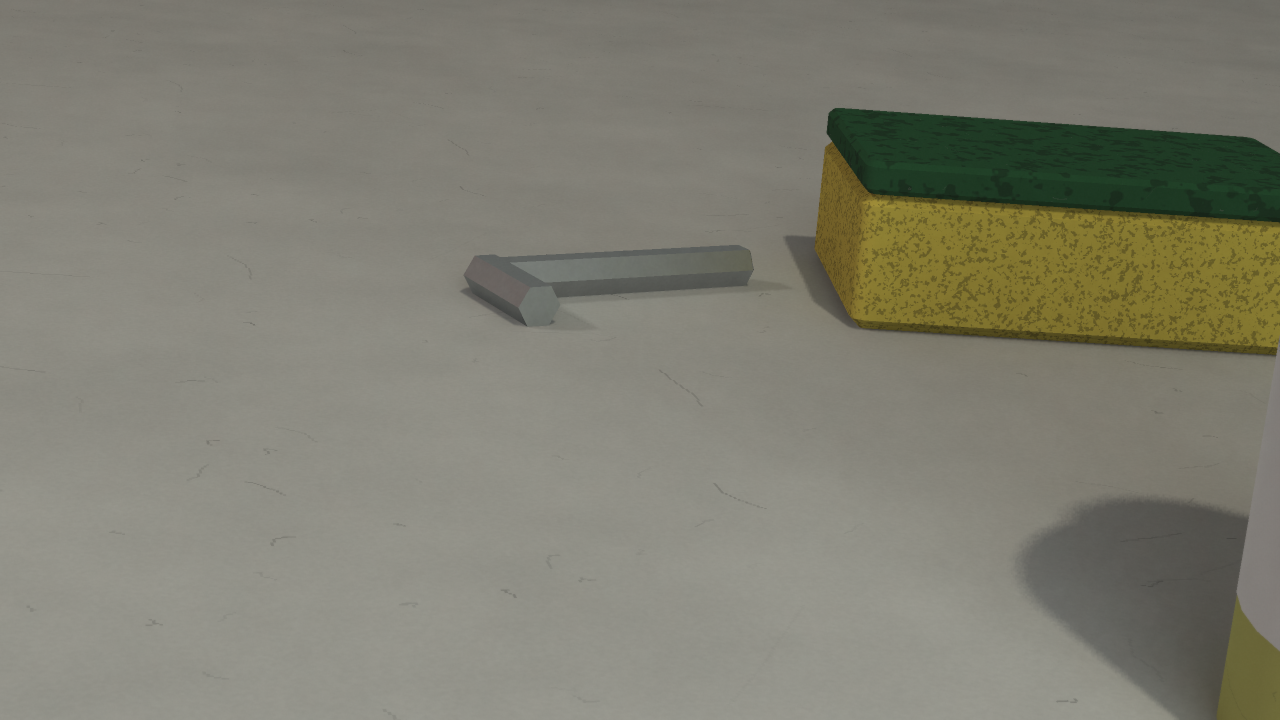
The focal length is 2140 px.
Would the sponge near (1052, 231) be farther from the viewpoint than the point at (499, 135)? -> no
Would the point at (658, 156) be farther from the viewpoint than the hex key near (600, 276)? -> yes
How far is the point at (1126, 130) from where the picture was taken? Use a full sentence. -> The point at (1126, 130) appears at a camera distance of 43 cm.
